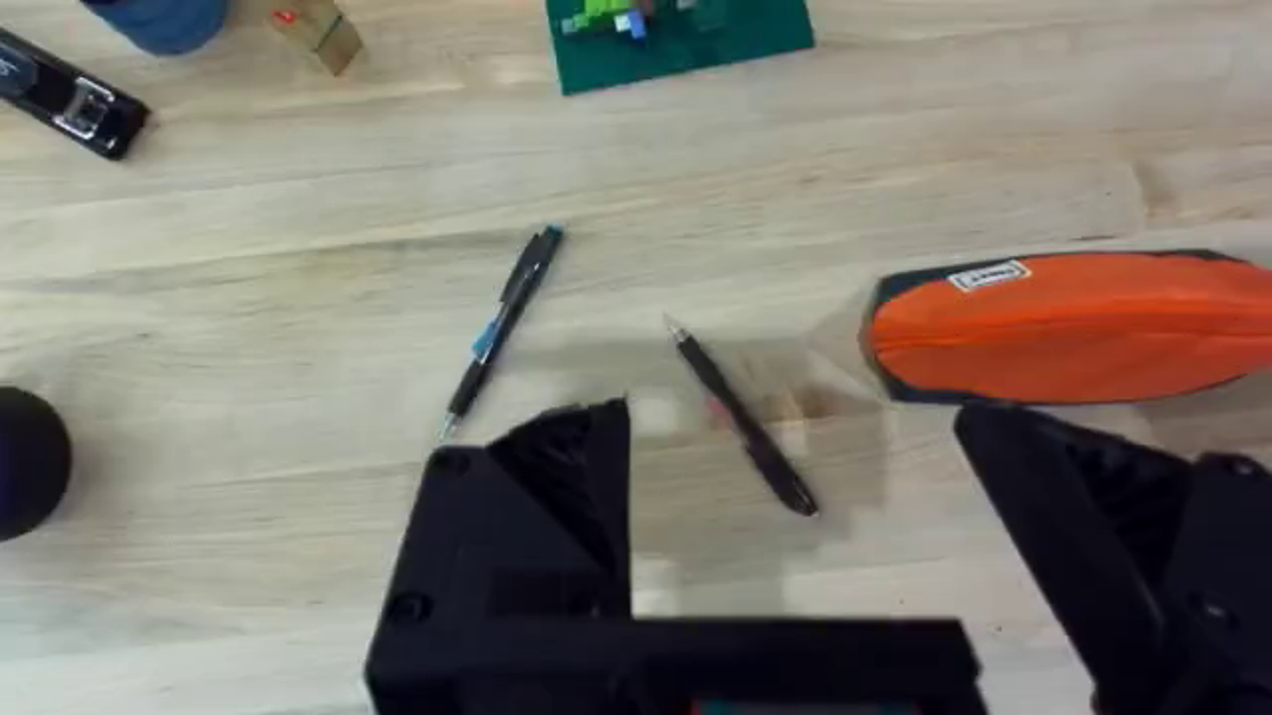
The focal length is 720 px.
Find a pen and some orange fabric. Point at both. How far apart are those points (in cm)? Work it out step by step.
Pen: at (776, 467), depth ≈ 42.9 cm
Orange fabric: at (1119, 326), depth ≈ 34.4 cm
Difference across the image ≈ 16.6 cm
Depth difference = 42.9 - 34.4 = 8.5 cm
Total distance = sqrt(difference across the image^2 + depth difference^2) = sqrt(16.6^2 + 8.5^2) = 18.6 cm
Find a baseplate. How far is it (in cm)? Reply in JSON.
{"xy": [766, 28], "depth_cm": 45.4}
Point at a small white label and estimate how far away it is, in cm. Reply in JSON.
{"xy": [1008, 271], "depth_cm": 39.5}
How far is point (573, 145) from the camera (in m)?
0.452
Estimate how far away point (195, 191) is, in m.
0.454
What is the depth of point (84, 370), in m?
0.446
